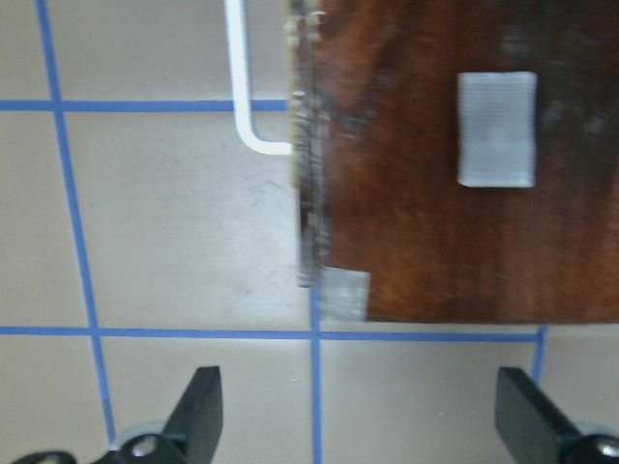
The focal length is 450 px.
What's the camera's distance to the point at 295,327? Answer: 472 millimetres
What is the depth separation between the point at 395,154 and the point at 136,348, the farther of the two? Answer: 172 millimetres
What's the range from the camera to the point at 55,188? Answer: 441 millimetres
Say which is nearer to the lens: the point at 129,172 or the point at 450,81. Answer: the point at 450,81
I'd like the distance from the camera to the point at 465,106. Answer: 296 millimetres
